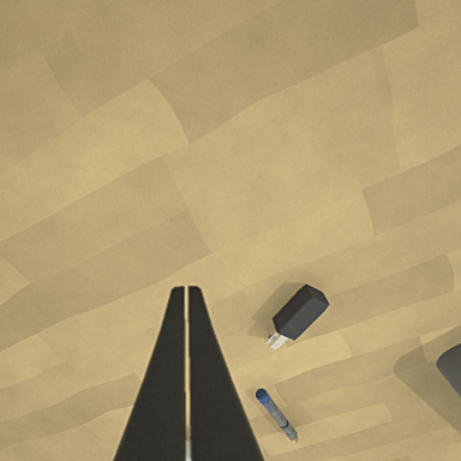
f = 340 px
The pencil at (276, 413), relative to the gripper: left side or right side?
Right
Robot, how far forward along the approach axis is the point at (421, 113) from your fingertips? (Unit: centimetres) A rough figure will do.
10 centimetres
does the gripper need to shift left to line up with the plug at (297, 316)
No
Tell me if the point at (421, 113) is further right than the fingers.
Yes
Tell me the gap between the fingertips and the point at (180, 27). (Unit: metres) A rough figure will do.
0.12 metres
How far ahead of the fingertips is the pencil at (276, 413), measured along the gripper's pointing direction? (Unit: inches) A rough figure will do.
3 inches
